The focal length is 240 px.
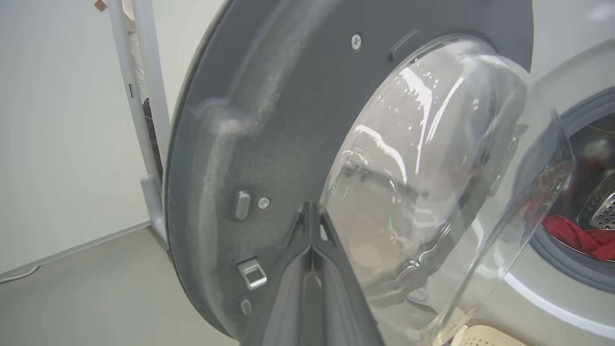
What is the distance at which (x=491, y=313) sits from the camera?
431 mm

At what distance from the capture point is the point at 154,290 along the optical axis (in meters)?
0.583

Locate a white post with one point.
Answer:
(154, 83)

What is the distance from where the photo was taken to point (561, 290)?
1.178 feet

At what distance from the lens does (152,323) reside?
486 mm

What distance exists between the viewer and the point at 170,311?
0.516 m

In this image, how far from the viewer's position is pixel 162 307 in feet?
1.730

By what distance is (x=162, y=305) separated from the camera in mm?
533

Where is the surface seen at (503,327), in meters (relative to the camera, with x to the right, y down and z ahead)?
(0.365, 0.297, 0.419)

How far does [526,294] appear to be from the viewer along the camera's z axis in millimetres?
386
